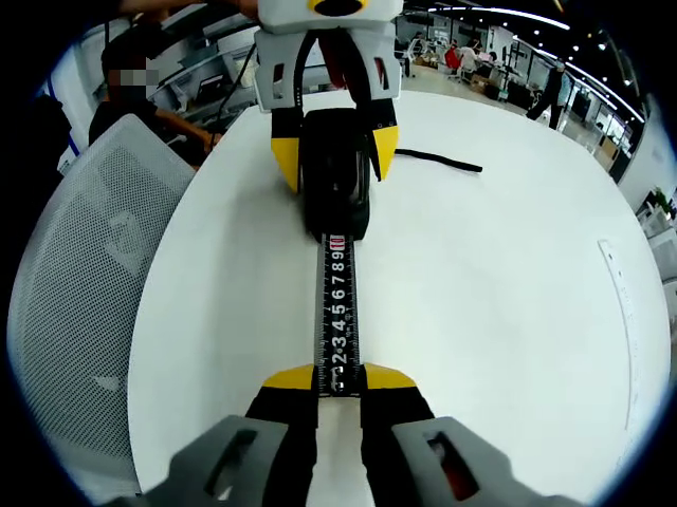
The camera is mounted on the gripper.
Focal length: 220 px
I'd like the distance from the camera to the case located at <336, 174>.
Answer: 13.4 centimeters
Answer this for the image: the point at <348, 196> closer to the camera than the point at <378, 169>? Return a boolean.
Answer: true
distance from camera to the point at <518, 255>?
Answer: 16.0 centimeters
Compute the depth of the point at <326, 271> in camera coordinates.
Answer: 14.5 centimeters
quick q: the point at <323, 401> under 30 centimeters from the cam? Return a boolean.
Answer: true
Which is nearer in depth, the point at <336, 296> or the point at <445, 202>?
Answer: the point at <336, 296>
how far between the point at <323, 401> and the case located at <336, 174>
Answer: 14.2 centimeters
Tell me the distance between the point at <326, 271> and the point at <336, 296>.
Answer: 1.8 centimeters
